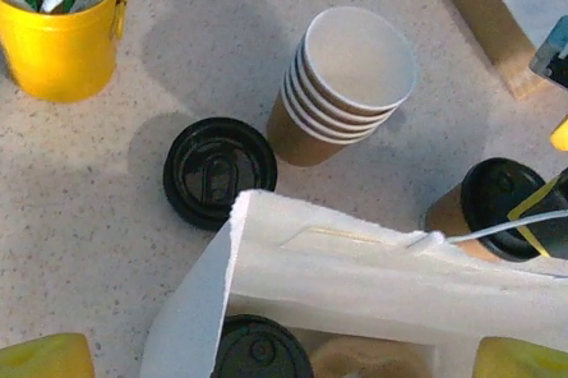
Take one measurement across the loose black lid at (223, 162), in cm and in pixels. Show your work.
Physical size ≈ 9.3 cm
Edge pixels: (168, 202), (262, 135)
Size in pixels = sqrt((262 - 168)^2 + (202 - 135)^2) = 115 px
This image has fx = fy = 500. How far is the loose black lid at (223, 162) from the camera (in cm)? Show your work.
Distance = focal length * physical size / size in pixels = 500 * 9.3 / 115 = 40.4 cm
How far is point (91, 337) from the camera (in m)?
0.368
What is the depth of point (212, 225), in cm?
39.6
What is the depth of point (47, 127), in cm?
41.5
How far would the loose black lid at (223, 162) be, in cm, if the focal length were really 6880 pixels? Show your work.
Distance = focal length * physical size / size in pixels = 6880 * 9.3 / 115 = 556.4 cm
